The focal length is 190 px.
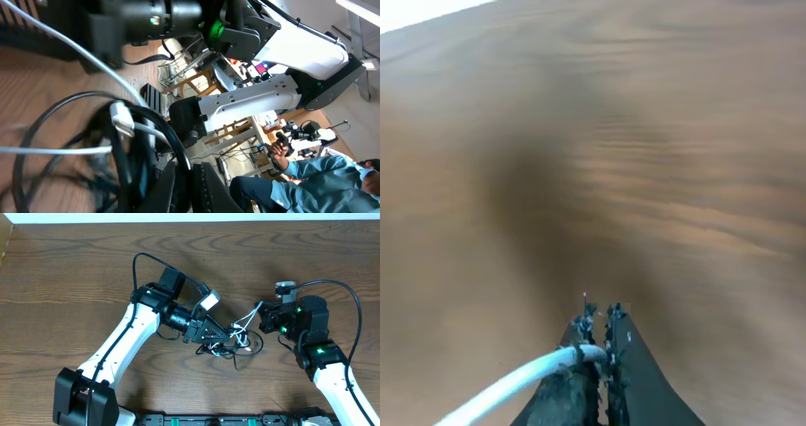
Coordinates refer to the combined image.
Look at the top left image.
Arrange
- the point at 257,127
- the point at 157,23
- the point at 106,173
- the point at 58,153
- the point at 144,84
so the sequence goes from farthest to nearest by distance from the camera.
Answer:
the point at 257,127 → the point at 144,84 → the point at 106,173 → the point at 58,153 → the point at 157,23

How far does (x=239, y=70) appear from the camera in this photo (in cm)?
260.1

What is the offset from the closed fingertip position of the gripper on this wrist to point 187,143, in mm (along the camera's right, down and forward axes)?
(-6, 39, 279)

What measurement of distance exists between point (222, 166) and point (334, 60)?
2.502 meters

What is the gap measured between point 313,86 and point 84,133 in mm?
425

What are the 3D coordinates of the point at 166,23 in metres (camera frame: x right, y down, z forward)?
(-0.024, -0.077, 0.178)

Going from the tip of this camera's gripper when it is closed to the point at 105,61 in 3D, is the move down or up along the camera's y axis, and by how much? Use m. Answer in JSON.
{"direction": "up", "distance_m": 0.067}

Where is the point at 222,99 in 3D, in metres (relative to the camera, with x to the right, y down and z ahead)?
(0.061, -0.015, 0.383)

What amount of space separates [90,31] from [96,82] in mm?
350

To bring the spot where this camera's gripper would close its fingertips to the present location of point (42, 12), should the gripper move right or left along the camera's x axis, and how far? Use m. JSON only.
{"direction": "left", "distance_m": 0.100}

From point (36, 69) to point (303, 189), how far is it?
143.2 cm

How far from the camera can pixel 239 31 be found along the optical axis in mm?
191

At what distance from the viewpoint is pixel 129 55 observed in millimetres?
620

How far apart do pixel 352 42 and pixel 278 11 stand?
16.660 feet

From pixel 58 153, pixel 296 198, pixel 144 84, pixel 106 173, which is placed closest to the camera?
pixel 58 153

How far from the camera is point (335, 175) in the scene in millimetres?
1128

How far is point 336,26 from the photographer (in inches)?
164.50

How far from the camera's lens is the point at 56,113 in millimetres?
332

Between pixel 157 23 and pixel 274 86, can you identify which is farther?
pixel 274 86

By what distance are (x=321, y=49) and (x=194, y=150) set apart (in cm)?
206.6

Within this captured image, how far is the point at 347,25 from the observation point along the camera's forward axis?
4078mm

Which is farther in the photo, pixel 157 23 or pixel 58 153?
pixel 58 153

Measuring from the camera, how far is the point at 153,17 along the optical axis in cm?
16.5

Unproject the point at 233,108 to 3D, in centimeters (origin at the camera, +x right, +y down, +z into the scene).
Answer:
(8.1, 0.3, 37.0)

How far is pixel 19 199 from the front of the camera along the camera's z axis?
0.238 m

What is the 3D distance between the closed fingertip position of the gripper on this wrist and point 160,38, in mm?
141

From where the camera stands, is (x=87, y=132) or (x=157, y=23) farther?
(x=87, y=132)
